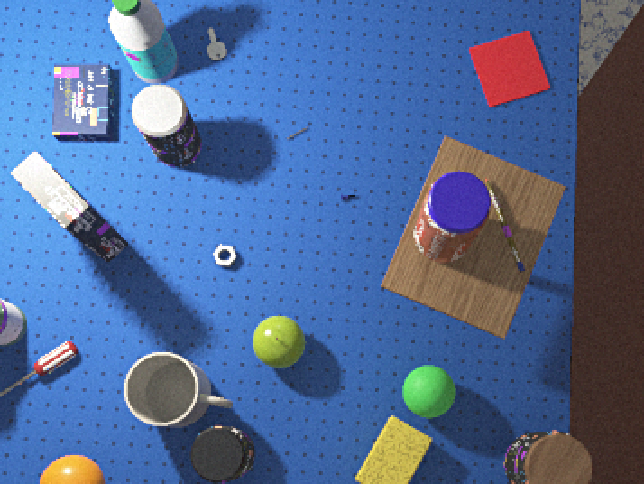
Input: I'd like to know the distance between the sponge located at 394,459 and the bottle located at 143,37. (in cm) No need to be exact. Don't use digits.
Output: sixty centimetres
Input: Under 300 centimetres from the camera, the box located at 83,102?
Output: yes
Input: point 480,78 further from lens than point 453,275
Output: yes
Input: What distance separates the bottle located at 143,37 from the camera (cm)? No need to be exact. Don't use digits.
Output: one hundred six centimetres
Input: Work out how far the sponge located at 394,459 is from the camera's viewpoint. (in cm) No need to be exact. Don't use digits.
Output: one hundred two centimetres
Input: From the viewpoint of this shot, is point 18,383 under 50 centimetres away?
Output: no
